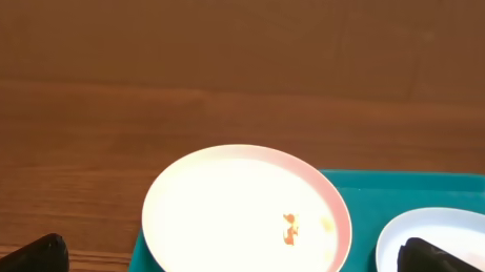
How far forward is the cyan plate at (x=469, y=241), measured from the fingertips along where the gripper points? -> Approximately 0.174 meters.
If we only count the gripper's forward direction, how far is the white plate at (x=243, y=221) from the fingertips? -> Around 0.185 meters forward.
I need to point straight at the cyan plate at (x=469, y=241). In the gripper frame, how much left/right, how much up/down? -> Go 0.225 meters right and 0.162 meters down.
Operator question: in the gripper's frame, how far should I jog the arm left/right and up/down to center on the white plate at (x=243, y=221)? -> Move 0.009 meters right and 0.147 meters down.
